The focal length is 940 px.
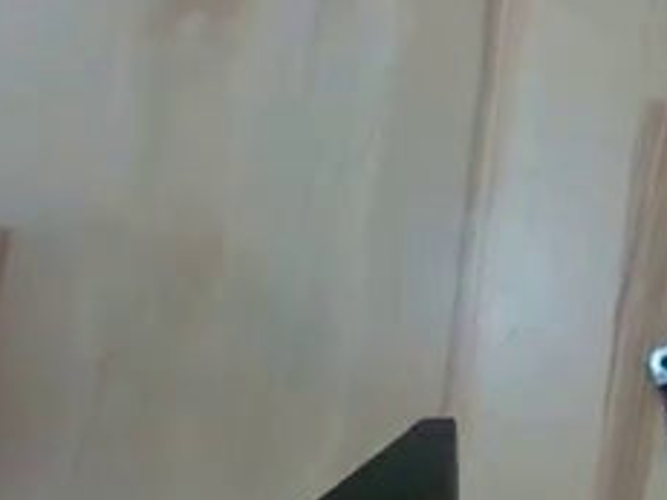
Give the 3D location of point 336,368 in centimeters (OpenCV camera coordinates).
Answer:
(0.2, 3.9, 30.8)

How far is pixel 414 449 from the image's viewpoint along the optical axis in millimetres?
95

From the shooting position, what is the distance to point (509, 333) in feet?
1.018

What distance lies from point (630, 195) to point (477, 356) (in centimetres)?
7.9

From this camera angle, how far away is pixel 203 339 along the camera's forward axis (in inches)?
12.19

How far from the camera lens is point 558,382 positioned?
308mm

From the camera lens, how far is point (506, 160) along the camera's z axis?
1.047ft

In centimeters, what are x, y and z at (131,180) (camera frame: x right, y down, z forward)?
(-6.2, -2.2, 31.7)

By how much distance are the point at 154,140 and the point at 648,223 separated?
168 mm

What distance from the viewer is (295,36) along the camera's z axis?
1.064ft

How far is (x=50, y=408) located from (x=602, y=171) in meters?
0.195

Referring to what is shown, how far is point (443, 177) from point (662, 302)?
0.088m

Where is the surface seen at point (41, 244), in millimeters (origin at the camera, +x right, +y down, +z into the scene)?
(-89, -1, 314)

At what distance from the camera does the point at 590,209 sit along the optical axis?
317 millimetres

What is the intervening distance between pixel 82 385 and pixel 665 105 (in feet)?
0.712

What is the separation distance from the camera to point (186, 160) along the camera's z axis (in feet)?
1.043

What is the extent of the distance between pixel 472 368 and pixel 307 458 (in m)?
0.061

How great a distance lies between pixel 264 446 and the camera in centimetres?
30.5
